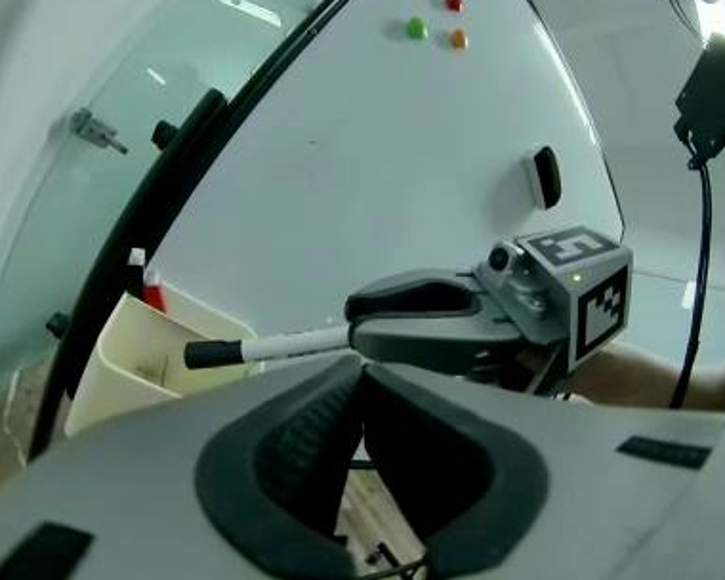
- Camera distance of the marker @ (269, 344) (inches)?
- About 6.6 inches from the camera.
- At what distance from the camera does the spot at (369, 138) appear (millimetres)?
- Around 271 millimetres.
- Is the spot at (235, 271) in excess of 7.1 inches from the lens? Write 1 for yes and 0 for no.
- 1
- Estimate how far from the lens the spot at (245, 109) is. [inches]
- It's about 8.1 inches away.
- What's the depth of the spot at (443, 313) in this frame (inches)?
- It's about 7.2 inches away.
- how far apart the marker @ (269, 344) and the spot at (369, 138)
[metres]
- 0.224 metres
